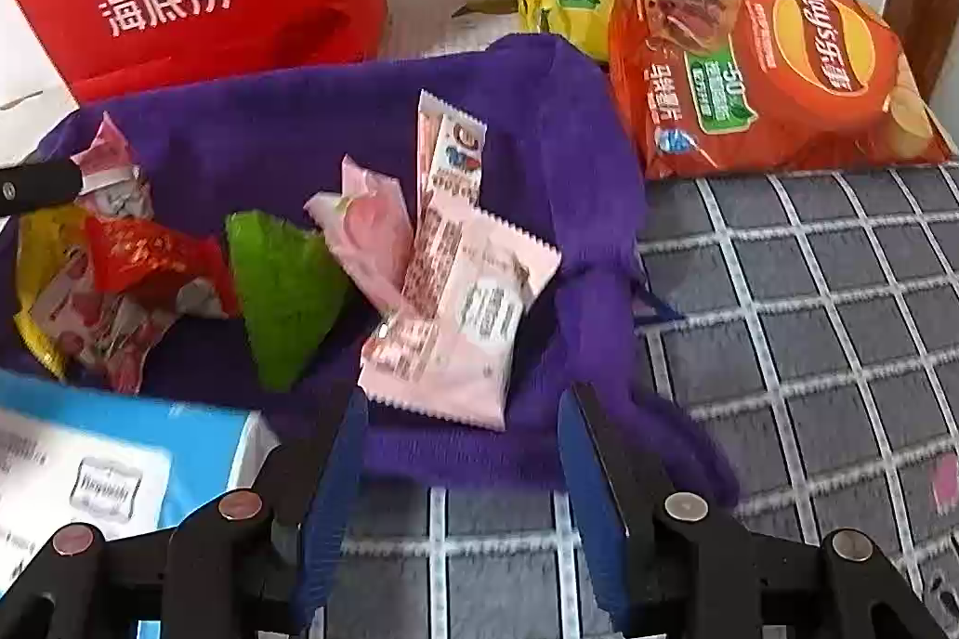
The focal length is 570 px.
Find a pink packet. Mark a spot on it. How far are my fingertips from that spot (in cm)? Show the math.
Where the fingertips would meet: pixel (468, 410), depth ≈ 12.9 cm
Pink packet: pixel (461, 318), depth ≈ 19.5 cm
Ahead = object depth − fingertip depth = 19.5 − 12.9 = 6.6 cm
Right of the fingertips ≈ -0.2 cm
Down from the fingertips ≈ -1.4 cm
Straight-line distance = √(ahead² + right² + down²) = √(6.6² + (-0.2)² + (-1.4)²) = 6.7 cm
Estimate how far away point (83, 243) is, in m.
0.236
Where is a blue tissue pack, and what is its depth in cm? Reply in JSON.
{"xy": [79, 474], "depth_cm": 13.9}
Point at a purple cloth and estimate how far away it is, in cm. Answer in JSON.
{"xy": [303, 122], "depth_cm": 30.8}
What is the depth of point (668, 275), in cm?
23.1
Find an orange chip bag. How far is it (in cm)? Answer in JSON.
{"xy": [768, 84], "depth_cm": 24.3}
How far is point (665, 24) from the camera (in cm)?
25.3
